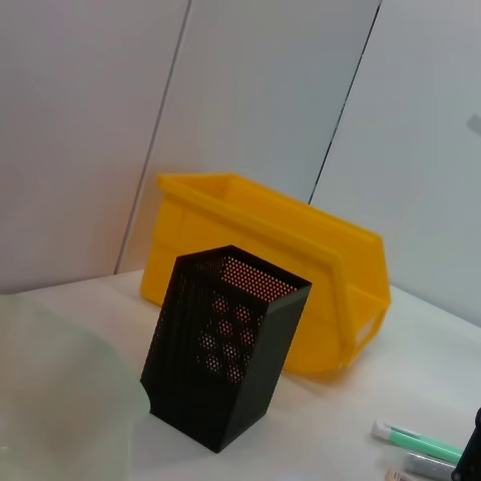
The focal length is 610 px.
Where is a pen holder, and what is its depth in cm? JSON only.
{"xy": [220, 346], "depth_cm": 38.4}
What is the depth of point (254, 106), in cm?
70.5
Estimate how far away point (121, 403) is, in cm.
33.1
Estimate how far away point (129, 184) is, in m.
0.572
